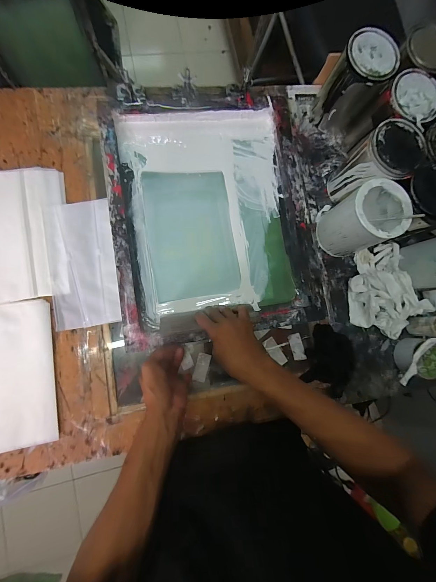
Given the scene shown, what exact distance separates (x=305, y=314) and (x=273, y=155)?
365 millimetres

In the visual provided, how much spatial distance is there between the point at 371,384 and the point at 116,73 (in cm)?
164.0

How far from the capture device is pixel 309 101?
0.618 metres

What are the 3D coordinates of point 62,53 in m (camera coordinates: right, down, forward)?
(-0.633, -0.962, 1.057)

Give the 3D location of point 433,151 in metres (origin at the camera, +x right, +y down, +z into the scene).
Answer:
(0.395, -0.255, 0.478)

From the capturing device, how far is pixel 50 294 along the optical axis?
0.495 meters

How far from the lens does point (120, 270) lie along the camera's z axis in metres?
0.495

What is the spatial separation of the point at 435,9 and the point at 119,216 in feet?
3.317

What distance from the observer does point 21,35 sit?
960 millimetres

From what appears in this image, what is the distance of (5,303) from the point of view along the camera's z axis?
0.473m

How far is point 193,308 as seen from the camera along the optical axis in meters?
0.543

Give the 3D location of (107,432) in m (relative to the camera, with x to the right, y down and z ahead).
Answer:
(-0.209, 0.265, 0.491)

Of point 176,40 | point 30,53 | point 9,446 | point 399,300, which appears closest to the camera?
point 9,446

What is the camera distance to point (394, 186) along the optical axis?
471 mm

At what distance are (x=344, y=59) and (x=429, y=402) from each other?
3.791 ft

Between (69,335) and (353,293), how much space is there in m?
0.597

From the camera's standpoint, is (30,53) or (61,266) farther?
(30,53)

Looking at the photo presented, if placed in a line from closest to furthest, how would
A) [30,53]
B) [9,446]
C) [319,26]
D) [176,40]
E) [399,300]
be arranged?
[9,446], [399,300], [319,26], [30,53], [176,40]

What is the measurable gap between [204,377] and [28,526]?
128.9cm

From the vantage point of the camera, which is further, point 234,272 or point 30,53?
point 30,53

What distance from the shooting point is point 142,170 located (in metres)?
0.549

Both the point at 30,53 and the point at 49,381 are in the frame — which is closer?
the point at 49,381

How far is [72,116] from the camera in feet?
1.777
